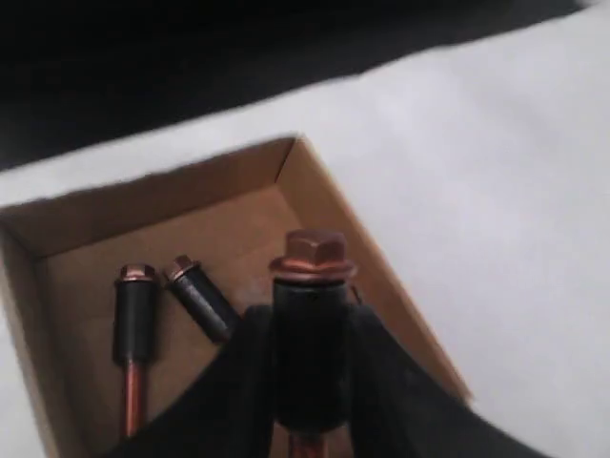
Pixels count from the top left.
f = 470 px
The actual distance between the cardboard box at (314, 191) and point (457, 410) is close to 6.7 inches.
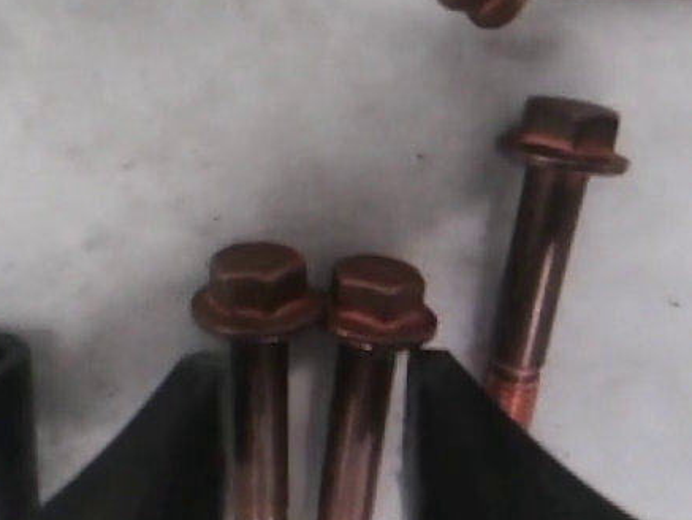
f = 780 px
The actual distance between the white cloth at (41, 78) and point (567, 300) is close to 4.0 inches.
